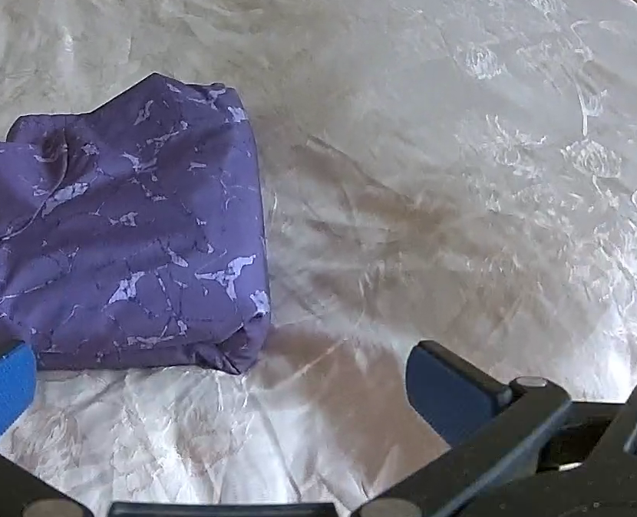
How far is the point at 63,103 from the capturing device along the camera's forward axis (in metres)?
0.617

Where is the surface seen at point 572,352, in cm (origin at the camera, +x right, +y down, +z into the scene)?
(16.4, 6.1, 33.9)

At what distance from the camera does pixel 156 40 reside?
710 mm

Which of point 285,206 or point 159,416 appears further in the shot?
point 285,206

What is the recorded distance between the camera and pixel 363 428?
36.3 cm

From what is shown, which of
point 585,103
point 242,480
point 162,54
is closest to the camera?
point 242,480

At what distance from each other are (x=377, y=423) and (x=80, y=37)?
66.6cm

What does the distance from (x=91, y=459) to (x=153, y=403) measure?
0.057 meters

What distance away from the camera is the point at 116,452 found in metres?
0.335

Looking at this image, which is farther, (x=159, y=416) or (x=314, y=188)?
(x=314, y=188)

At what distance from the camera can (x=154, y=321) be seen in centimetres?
34.9

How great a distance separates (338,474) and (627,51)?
0.502 meters

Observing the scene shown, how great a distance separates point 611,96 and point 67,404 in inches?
21.06

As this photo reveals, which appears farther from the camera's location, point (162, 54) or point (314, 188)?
point (162, 54)

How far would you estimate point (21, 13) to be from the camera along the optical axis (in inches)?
30.59

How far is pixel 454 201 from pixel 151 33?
50.8 centimetres

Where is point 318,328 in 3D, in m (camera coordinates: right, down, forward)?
(0.000, 0.050, 0.409)

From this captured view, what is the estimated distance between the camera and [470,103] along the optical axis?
1.700 feet

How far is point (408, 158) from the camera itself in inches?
19.15

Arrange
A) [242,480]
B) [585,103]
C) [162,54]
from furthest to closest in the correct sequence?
[162,54], [585,103], [242,480]

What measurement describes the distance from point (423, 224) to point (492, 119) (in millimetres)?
135

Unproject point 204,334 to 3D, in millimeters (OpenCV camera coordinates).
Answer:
(-71, 48, 356)

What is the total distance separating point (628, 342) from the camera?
0.332 meters
